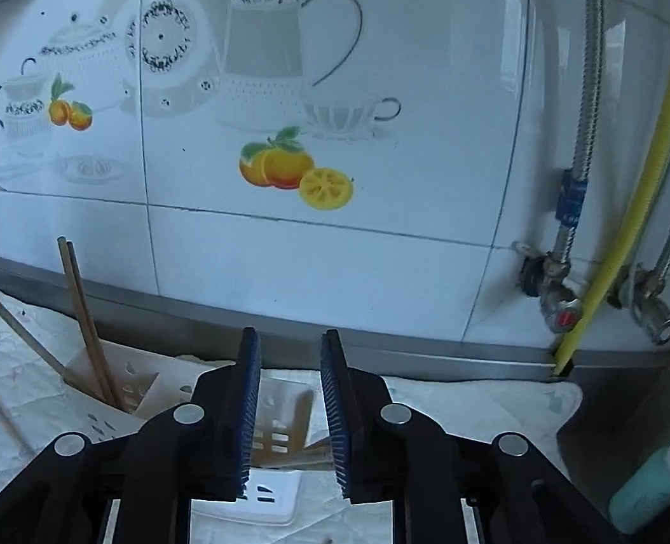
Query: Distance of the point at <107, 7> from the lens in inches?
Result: It's roughly 10.1 inches from the lens.
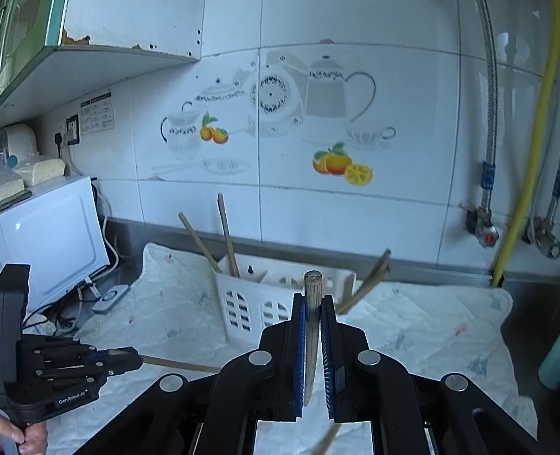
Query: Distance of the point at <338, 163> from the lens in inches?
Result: It's roughly 18.0 inches from the lens.
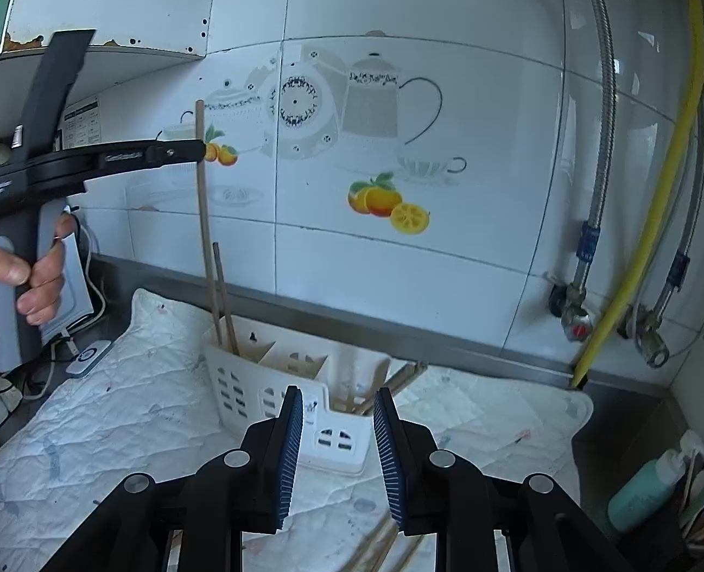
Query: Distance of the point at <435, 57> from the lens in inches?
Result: It's roughly 11.9 inches from the lens.
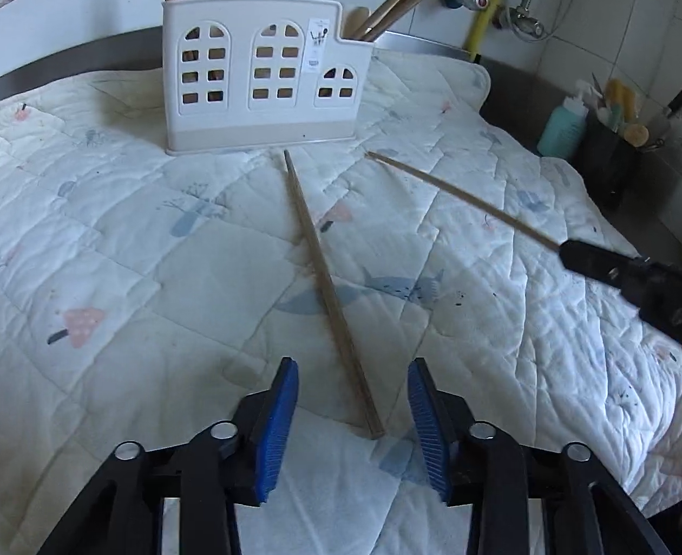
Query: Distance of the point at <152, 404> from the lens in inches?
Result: It's roughly 4.8 inches from the lens.
